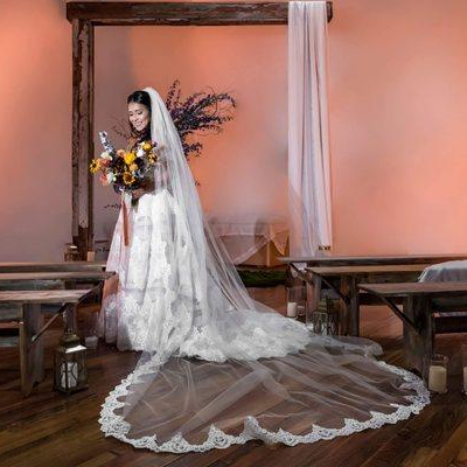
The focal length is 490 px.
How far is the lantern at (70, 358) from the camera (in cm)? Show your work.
Opposite edges: (69, 331), (68, 393)
Real size ~ 30.2 cm
Size in the image = sqrt((69 - 68)**2 + (393 - 331)**2) = 62 px
Depth = focal length * real size / size in the image = 490 * 30.2 / 62 = 238.7 cm
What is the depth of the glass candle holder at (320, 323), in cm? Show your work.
Opposite edges: (320, 311), (320, 334)
Real size ~ 14.3 cm
Size in the image = 334 - 311 = 23 px
Depth = focal length * real size / size in the image = 490 * 14.3 / 23 = 304.7 cm
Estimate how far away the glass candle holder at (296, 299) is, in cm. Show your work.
Opposite edges: (296, 284), (295, 318)
Real size ~ 28.1 cm
Size in the image = sqrt((296 - 295)**2 + (318 - 284)**2) = 34 px
Depth = focal length * real size / size in the image = 490 * 28.1 / 34 = 405.0 cm
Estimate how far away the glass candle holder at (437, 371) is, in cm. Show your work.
Opposite edges: (438, 354), (436, 393)
Real size ~ 18.7 cm
Size in the image = sqrt((438 - 436)**2 + (393 - 354)**2) = 39 px
Depth = focal length * real size / size in the image = 490 * 18.7 / 39 = 234.9 cm
